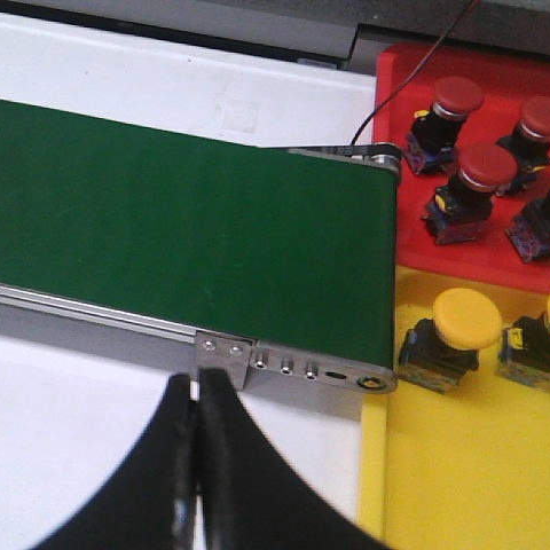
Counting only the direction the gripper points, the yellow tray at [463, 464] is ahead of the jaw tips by 7 in.
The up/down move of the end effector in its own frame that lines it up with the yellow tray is 7 in down.
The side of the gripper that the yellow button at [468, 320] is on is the right.
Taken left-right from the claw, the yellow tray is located 6 in to the right.
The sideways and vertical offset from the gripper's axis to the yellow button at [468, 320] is 6 in to the right and 3 in down.
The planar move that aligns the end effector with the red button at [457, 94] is 7 in to the right and 2 in up.
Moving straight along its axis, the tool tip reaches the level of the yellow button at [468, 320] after 7 in.
